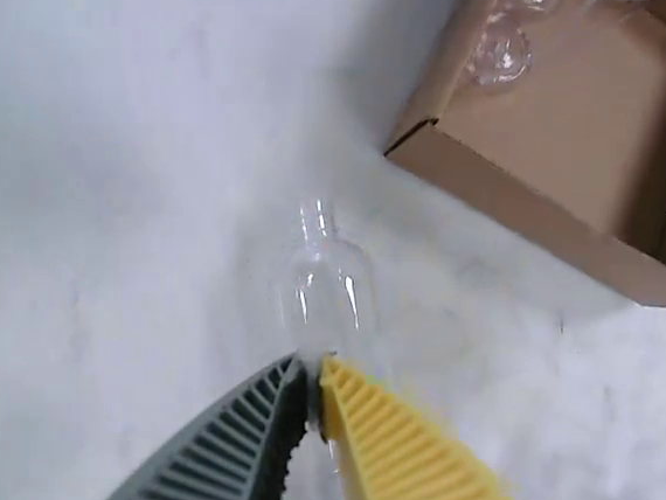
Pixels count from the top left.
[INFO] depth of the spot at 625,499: 25.7 centimetres.
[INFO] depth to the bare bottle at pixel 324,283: 22.5 centimetres.
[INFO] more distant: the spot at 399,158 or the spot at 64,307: The spot at 399,158.
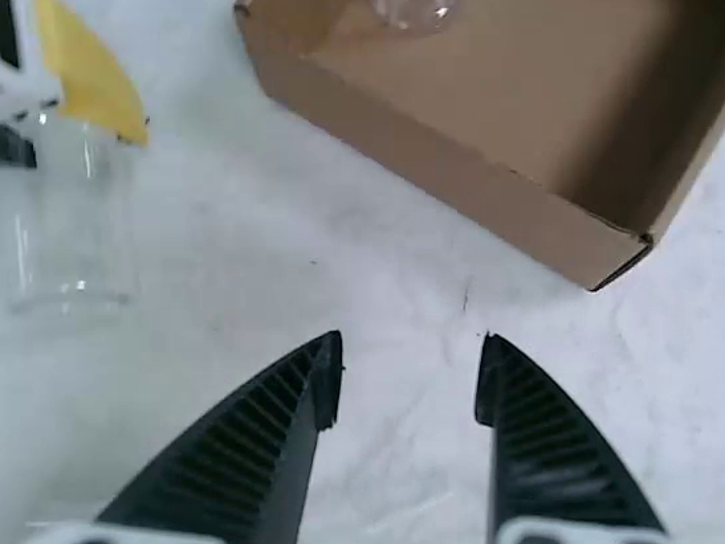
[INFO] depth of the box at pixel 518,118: 26.7 centimetres.
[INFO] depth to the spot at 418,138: 22.1 centimetres.
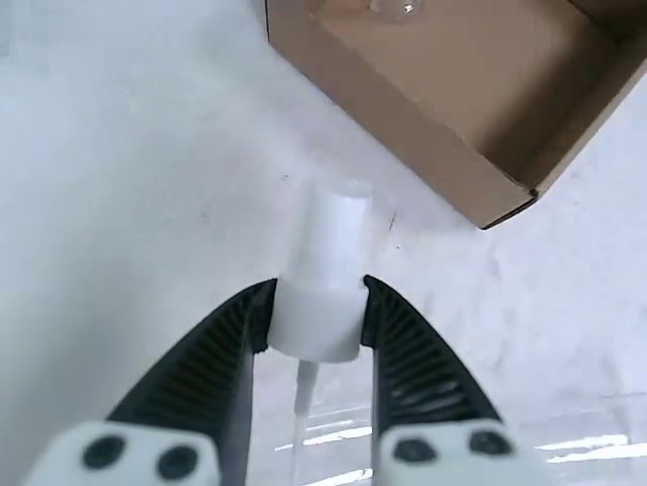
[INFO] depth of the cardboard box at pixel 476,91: 27.4 centimetres.
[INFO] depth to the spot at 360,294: 12.7 centimetres.
